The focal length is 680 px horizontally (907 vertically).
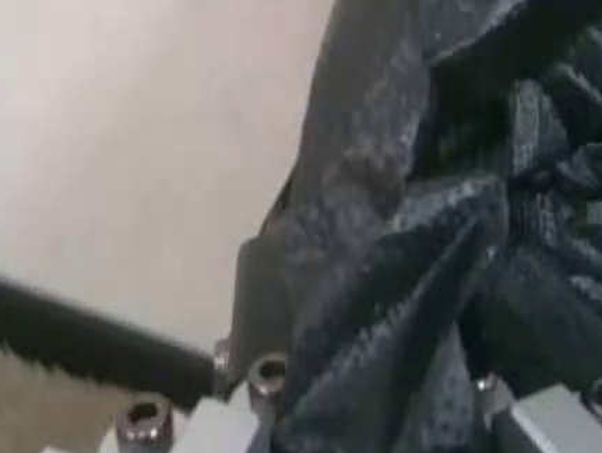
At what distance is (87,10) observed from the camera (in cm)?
42.6

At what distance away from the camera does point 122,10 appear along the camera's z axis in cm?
42.7

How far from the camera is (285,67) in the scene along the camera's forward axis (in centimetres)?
45.3

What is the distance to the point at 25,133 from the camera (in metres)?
0.479

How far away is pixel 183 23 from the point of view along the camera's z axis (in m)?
0.434

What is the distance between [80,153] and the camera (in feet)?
1.608
